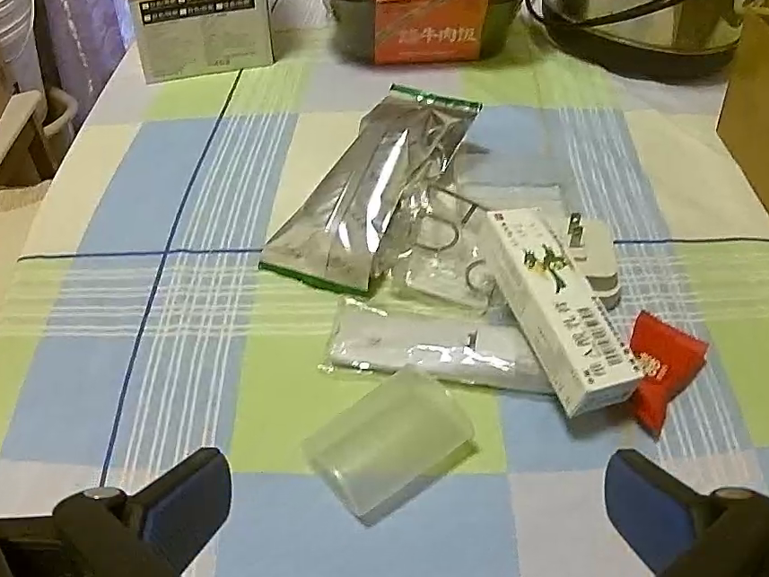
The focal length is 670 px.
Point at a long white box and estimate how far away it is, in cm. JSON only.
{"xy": [561, 309], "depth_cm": 34.9}
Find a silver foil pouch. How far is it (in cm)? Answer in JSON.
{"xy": [377, 190], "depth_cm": 43.2}
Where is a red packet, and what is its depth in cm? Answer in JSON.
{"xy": [664, 365], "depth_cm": 36.7}
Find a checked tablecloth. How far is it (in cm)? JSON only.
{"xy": [182, 226], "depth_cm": 47.2}
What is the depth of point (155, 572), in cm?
7.4
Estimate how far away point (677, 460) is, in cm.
34.3
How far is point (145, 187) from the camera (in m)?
0.50
